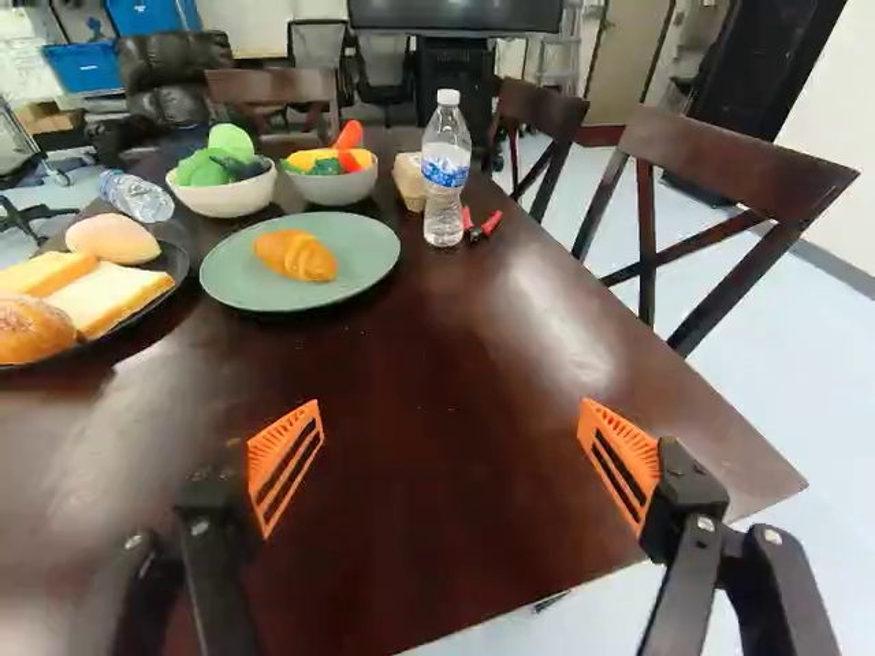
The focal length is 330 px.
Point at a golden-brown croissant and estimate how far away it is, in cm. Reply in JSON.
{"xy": [293, 253], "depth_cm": 40.7}
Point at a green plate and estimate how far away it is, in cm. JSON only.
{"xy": [365, 246], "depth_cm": 48.1}
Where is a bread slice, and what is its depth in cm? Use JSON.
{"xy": [104, 297], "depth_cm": 36.3}
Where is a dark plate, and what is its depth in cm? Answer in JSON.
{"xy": [171, 260], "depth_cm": 44.6}
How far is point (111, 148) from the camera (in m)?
1.869
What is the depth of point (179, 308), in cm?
38.7
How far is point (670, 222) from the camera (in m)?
2.273
